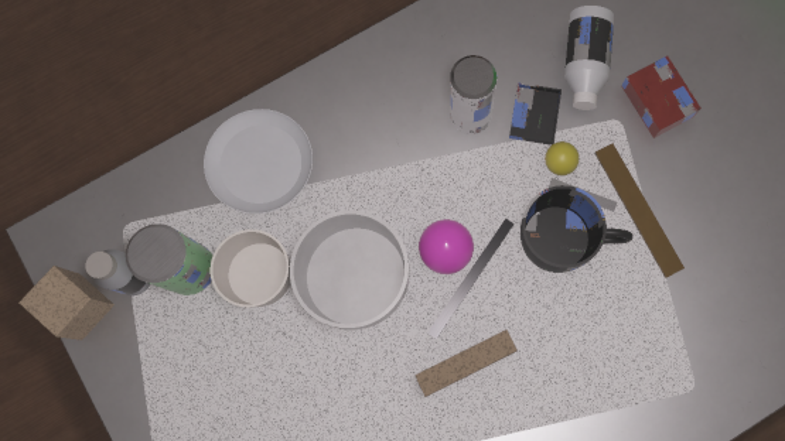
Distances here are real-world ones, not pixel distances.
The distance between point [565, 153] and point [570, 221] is 8.6 cm.
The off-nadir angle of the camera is 13°.
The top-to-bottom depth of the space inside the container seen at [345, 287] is 6.5 cm.
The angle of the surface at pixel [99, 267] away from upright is 89°.
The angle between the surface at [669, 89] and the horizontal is 0°.
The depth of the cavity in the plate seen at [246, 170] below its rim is 1.4 cm.
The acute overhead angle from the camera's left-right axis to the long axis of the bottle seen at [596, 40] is 83°.
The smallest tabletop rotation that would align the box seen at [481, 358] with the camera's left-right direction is 25°.
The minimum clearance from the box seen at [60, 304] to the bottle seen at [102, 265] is 1.7 cm.
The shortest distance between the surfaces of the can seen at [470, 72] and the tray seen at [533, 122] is 2.7 cm.
